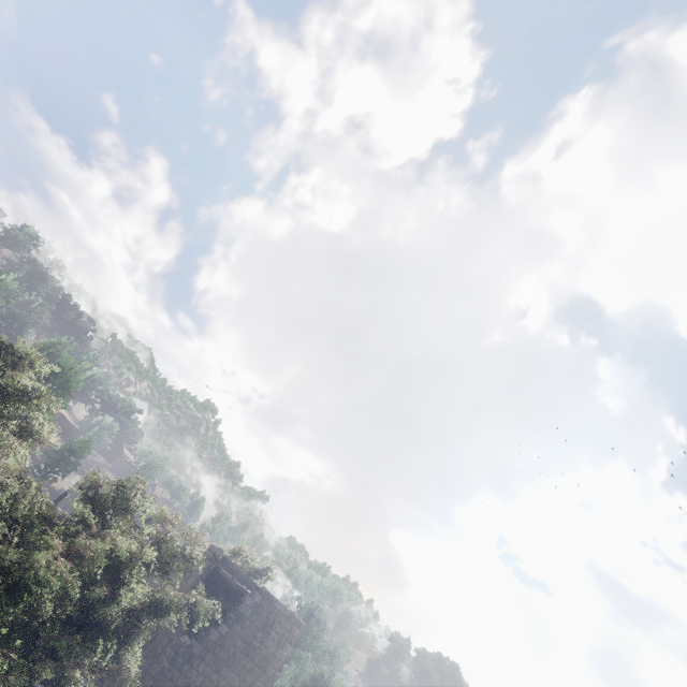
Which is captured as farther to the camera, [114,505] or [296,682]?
[296,682]

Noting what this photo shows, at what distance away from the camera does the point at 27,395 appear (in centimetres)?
1382

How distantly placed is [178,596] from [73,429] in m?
41.3

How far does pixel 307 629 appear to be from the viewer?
1636 inches

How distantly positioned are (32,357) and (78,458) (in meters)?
26.2

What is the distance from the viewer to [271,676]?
19.3 metres

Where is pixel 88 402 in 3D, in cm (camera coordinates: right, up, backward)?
(-5599, -1285, -7544)

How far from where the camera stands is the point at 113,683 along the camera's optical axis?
1864 cm

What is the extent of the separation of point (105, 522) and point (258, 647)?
1317 cm

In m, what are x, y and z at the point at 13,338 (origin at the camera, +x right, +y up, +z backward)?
(-46.76, 0.68, -48.66)

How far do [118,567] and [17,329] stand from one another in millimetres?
55255

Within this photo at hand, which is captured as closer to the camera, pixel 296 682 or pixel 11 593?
pixel 11 593

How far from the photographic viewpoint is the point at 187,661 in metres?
17.4

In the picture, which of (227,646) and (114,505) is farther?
(227,646)

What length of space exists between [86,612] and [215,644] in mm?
10637

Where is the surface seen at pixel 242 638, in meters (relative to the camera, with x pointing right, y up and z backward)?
(-5.62, -16.34, -19.05)

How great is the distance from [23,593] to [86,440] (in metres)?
34.0

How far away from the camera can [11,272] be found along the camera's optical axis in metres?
38.0

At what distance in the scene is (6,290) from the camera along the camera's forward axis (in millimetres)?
41188

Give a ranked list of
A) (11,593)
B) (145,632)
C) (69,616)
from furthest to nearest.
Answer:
(145,632) > (69,616) > (11,593)

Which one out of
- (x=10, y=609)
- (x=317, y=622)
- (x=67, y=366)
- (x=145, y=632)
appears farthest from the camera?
(x=317, y=622)

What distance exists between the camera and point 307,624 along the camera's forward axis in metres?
41.3

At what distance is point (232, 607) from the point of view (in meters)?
22.5
